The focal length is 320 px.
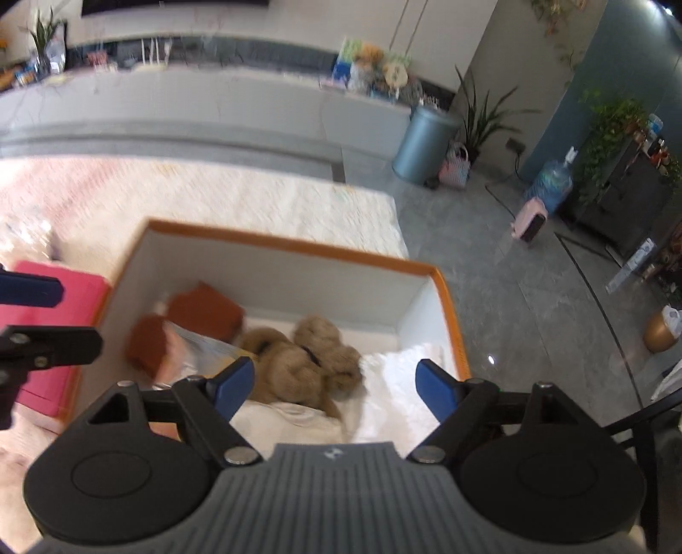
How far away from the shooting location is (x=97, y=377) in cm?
17.7

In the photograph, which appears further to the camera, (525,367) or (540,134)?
(540,134)

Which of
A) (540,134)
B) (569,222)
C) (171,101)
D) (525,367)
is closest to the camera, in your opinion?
(525,367)

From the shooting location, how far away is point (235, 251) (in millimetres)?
271

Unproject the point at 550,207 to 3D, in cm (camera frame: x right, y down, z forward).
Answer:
(149.5, -56.4, 184.5)

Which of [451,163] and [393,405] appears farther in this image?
[451,163]

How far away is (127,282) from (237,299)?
123 millimetres

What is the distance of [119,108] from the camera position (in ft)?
4.023

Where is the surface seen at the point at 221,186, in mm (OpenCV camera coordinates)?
(-187, -163, 474)

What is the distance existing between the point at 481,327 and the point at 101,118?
2.126 metres

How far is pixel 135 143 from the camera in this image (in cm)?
119.3

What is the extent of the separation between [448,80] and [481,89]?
0.221 m

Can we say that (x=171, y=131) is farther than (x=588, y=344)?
Yes

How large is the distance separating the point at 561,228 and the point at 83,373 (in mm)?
2528

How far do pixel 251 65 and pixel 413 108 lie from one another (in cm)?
90.2

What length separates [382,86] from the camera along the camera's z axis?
1437 mm

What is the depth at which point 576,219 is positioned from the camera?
6.215 feet

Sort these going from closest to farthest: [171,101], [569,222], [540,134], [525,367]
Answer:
[525,367] → [171,101] → [540,134] → [569,222]

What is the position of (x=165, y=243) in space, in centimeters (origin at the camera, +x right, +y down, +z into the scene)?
(-15.5, -3.9, 25.6)

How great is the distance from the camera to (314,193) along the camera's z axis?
1.727ft

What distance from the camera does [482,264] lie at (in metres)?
1.253

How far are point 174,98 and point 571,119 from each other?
2.458 metres

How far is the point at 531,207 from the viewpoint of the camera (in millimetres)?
1397
